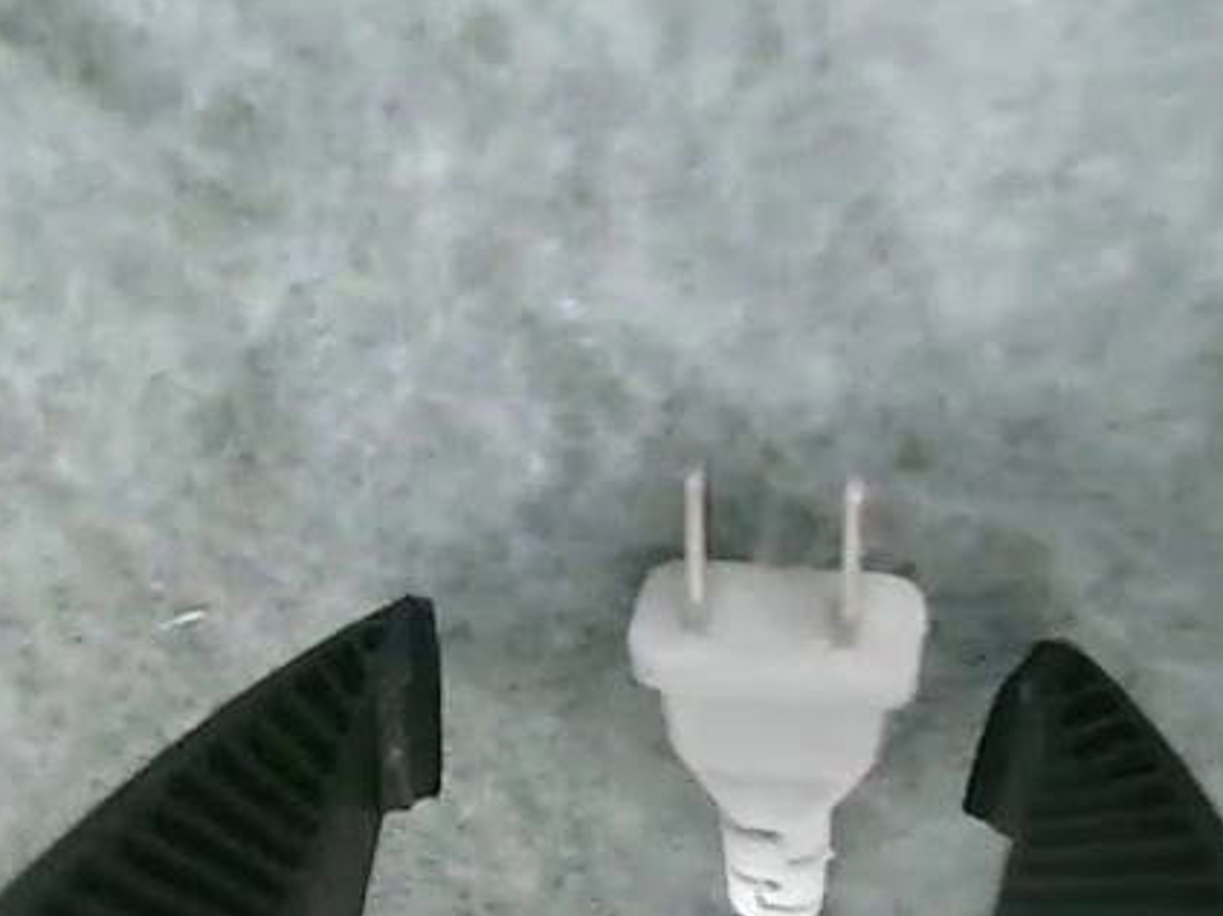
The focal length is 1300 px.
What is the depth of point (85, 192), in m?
0.11
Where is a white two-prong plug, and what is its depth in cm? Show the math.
Pixel: (781, 676)
Endpoints: (681, 758), (924, 655)
Span in the image = √((924 − 681)² + (758 − 655)²) = 264 px
Physical span ≈ 2.5 cm
Distance from the camera = focal length × physical span ÷ span in the image = 1300 × 2.5 ÷ 264 = 12.3 cm
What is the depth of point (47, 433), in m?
0.12
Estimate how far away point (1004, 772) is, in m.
0.11
